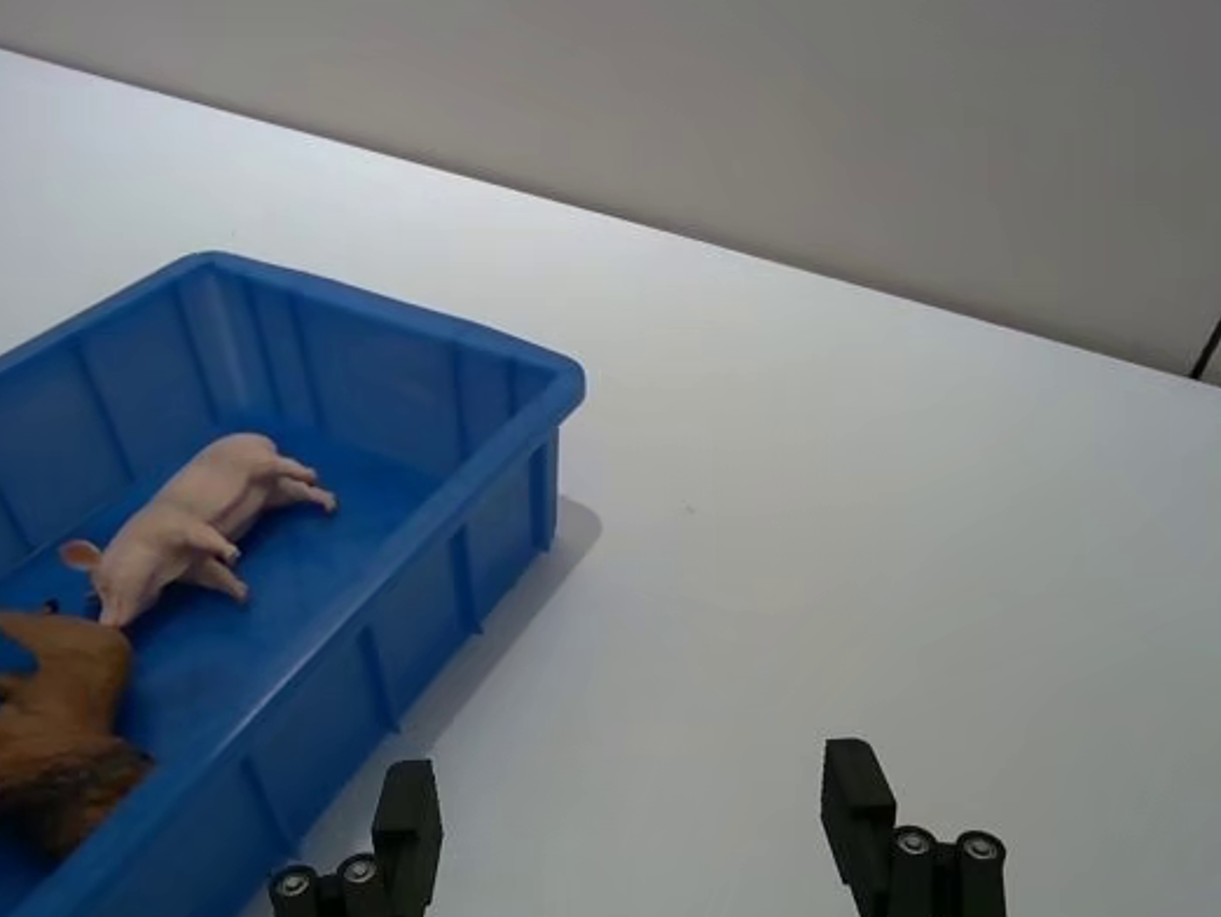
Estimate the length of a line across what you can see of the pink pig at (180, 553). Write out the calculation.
Actual size: about 8.6 cm
Edge pixels: (102, 607), (306, 467)
Apparent size = sqrt((306 - 102)^2 + (607 - 467)^2) = 247 px
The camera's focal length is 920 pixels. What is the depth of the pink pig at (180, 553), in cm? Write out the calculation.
Distance from the camera = focal length * actual size / apparent size = 920 * 8.6 / 247 = 32.0 cm
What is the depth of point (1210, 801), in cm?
27.8
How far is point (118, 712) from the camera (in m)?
0.289
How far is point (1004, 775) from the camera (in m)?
0.284
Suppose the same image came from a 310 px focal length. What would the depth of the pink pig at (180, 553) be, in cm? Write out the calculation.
Distance from the camera = focal length * actual size / apparent size = 310 * 8.6 / 247 = 10.8 cm
